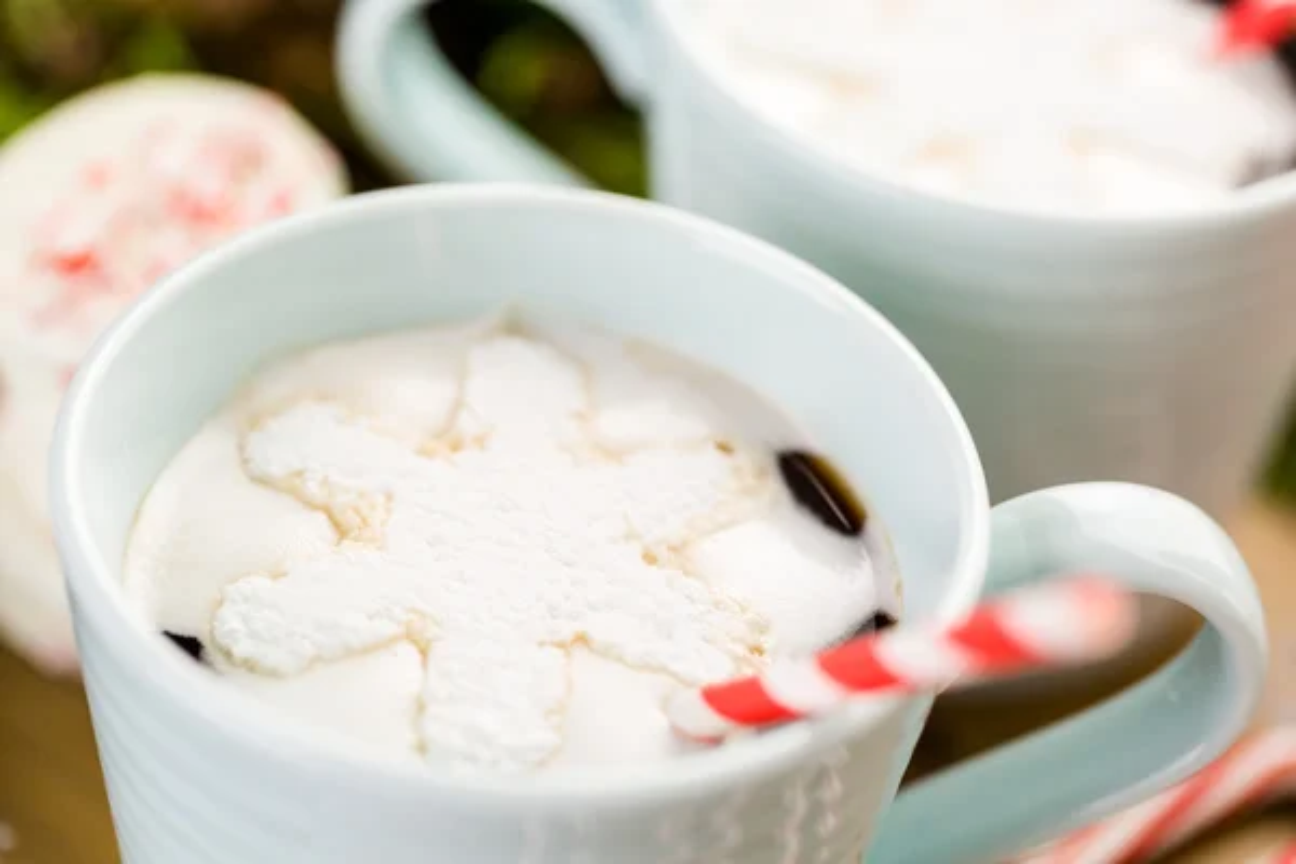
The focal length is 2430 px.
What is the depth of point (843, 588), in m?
0.262
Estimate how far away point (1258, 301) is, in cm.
29.6
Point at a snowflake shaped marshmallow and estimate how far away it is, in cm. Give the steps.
Pixel: (497, 551)
Endpoints: (225, 590), (765, 500)
Span in pixels = √((765 − 225)² + (590 − 500)²) = 547 px
Real span ≈ 5.8 cm
Depth = focal length × real span ÷ span in pixels = 2430 × 5.8 ÷ 547 = 25.8 cm
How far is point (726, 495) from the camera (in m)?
0.271
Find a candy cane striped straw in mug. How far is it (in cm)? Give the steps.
Pixel: (921, 659)
Endpoints: (670, 720), (1132, 608)
Span in pixels = √((1132 − 670)² + (720 − 608)²) = 475 px
Real span ≈ 3.9 cm
Depth = focal length × real span ÷ span in pixels = 2430 × 3.9 ÷ 475 = 20.0 cm
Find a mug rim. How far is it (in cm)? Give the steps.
Pixel: (400, 774)
Endpoints: (50, 508), (983, 534)
Span in pixels = √((983 − 50)² + (534 − 508)²) = 933 px
Real span ≈ 8.5 cm
Depth = focal length × real span ÷ span in pixels = 2430 × 8.5 ÷ 933 = 22.1 cm
